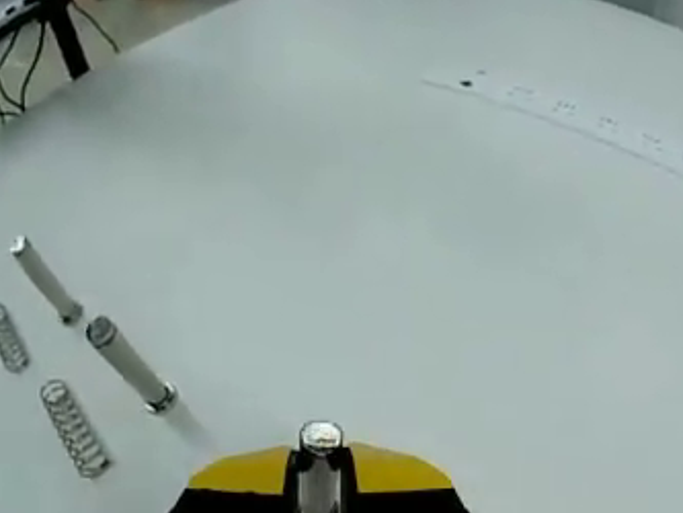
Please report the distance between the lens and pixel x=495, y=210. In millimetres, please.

247

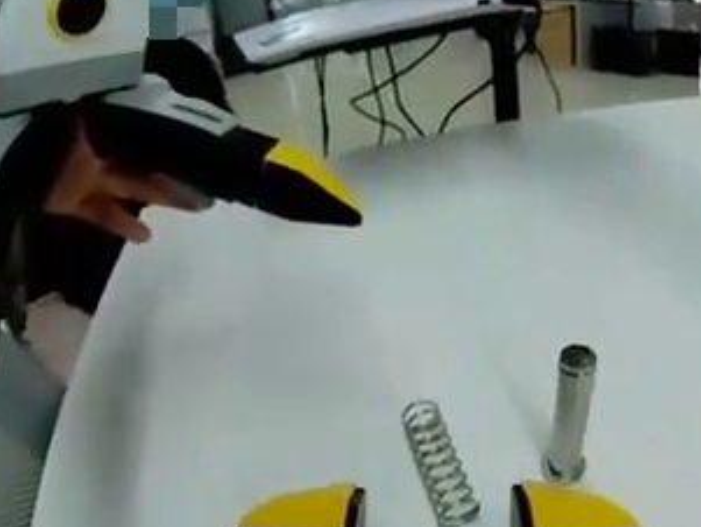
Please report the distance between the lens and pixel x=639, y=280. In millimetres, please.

239

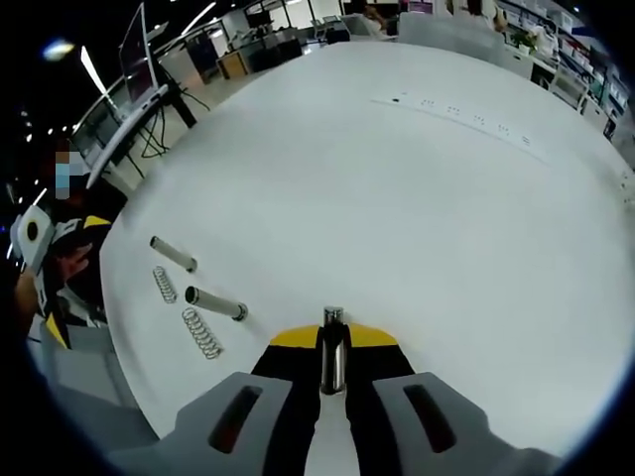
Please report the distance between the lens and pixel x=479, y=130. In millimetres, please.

206

